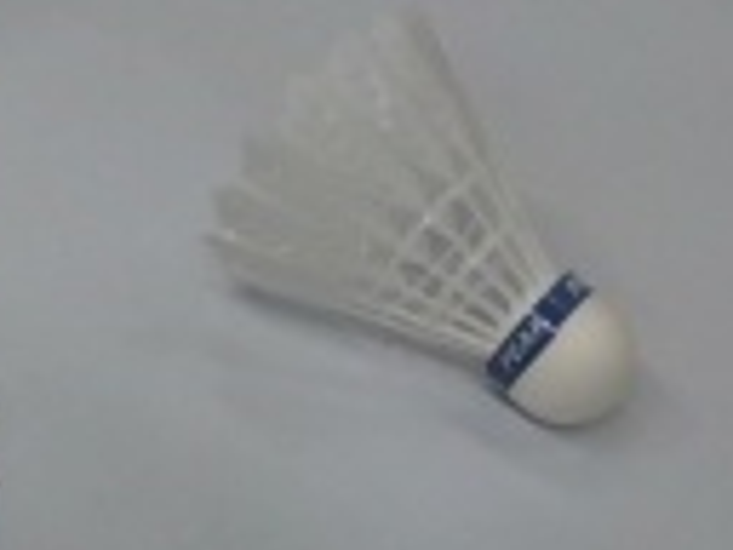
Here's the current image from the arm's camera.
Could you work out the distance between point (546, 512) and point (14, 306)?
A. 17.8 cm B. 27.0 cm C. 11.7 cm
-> C
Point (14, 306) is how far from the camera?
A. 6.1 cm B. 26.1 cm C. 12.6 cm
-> B
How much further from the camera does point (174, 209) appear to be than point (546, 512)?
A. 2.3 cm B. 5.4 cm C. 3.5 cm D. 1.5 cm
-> B
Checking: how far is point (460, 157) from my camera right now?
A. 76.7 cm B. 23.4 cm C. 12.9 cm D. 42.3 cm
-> B
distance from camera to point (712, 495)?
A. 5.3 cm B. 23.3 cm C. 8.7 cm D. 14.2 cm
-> B
